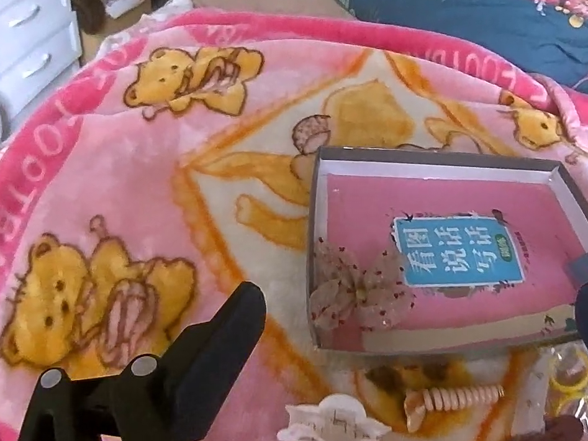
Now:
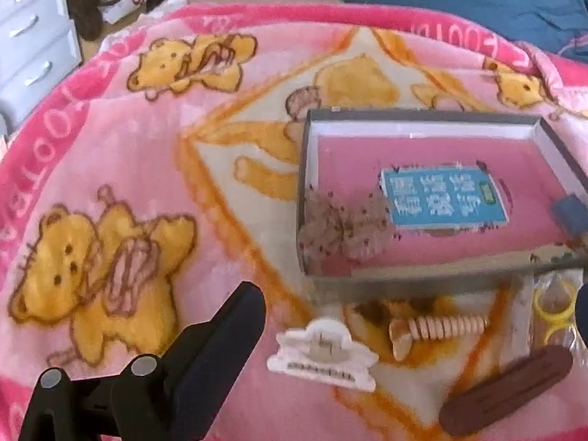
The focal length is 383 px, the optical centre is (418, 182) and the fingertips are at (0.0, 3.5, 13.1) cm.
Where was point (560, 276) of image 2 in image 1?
[576, 346]
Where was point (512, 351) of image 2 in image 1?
[526, 425]
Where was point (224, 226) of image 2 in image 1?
[226, 276]
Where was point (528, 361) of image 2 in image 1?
[541, 434]
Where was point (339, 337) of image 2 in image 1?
[353, 414]
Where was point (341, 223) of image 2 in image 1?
[353, 283]
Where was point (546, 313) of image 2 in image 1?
[560, 385]
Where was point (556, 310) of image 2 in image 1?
[570, 382]
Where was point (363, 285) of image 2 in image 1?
[376, 356]
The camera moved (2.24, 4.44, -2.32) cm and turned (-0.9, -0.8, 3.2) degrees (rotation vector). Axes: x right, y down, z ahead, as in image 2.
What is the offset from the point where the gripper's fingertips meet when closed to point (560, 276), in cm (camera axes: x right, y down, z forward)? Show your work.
Same point in image 1: (576, 346)
Lens distortion: too large to triangulate
Depth by eye ≈ 29.6 cm
Right of the camera ≈ 11.8 cm
Down from the camera ≈ 7.8 cm
Offset = (right, down, depth) − fingertips = (11.8, 7.8, 29.6) − (0.0, 3.5, 13.1) = (11.8, 4.3, 16.5) cm
Would closing now pinch that exact spot? no
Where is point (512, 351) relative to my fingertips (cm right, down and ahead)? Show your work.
Same point in image 1: (526, 425)
Lens distortion: too large to triangulate
Depth by eye ≈ 27.9 cm
Right of the camera ≈ 7.5 cm
Down from the camera ≈ 13.5 cm
Offset = (right, down, depth) − fingertips = (7.5, 13.5, 27.9) − (0.0, 3.5, 13.1) = (7.5, 10.0, 14.8) cm
Would closing now pinch that exact spot? no
